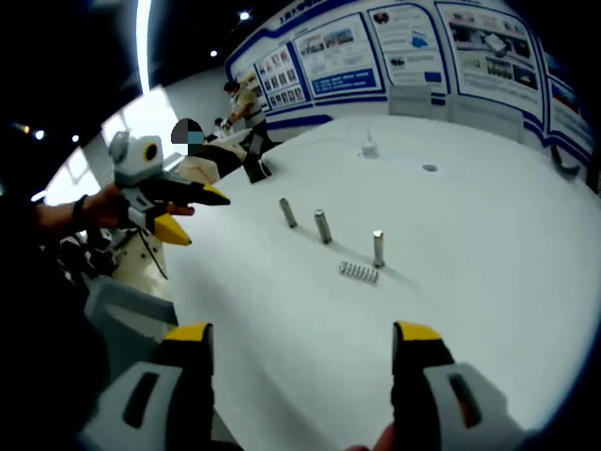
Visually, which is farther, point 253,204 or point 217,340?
point 253,204

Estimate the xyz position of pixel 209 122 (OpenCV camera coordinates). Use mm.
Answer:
(-2074, -2435, 3516)

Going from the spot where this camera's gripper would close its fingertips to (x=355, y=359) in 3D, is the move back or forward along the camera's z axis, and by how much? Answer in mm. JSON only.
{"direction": "forward", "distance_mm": 42}

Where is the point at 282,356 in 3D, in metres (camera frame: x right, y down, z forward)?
(-0.024, 0.139, 0.190)

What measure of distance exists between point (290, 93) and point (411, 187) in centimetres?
313.3

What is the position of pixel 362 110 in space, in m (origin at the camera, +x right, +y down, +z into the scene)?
(0.728, -1.505, 2.015)

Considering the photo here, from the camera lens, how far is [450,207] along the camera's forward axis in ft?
0.907

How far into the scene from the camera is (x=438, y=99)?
1240 millimetres

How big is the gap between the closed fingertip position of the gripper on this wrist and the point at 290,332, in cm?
10.4

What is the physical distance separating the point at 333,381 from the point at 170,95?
4854mm

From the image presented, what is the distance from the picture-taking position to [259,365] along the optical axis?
0.609ft

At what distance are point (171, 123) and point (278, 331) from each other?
4560mm

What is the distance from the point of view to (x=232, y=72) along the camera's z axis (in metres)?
3.090

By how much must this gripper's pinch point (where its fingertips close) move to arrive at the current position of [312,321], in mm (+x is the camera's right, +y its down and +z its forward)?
(6, 43, 90)

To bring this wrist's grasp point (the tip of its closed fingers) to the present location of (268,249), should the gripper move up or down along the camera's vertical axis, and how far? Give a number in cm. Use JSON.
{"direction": "up", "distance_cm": 3.3}

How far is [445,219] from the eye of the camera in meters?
0.261

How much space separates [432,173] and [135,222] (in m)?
0.535

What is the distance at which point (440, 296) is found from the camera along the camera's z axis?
7.16 inches

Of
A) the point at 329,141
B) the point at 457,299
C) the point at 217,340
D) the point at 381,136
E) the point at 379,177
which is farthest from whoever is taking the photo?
the point at 329,141

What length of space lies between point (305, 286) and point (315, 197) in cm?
21.6

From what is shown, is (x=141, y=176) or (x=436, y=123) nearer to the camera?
(x=141, y=176)

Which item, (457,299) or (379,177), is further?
(379,177)

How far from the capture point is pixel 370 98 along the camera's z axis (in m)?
1.815

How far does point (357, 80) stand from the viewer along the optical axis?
173.9cm

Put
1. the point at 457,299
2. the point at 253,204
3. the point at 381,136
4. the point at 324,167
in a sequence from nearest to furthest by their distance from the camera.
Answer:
the point at 457,299, the point at 253,204, the point at 324,167, the point at 381,136

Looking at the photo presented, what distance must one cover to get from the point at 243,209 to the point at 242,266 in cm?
19.5

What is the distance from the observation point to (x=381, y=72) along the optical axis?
146.4cm
